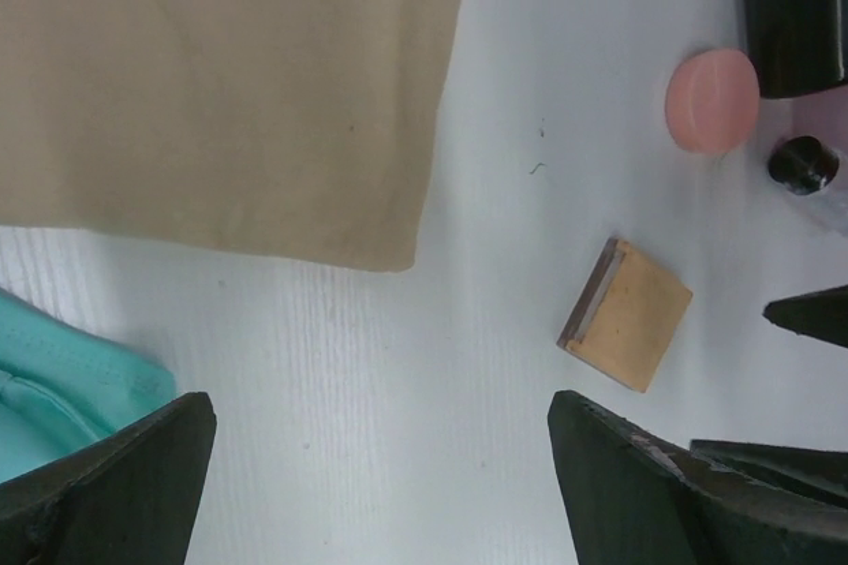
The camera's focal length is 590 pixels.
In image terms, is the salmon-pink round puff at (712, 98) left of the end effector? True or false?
False
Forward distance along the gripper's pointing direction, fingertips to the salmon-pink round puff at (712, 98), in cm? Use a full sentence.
Ignoring sideways offset, the salmon-pink round puff at (712, 98) is ahead of the fingertips along the tool axis by 21.6 centimeters.
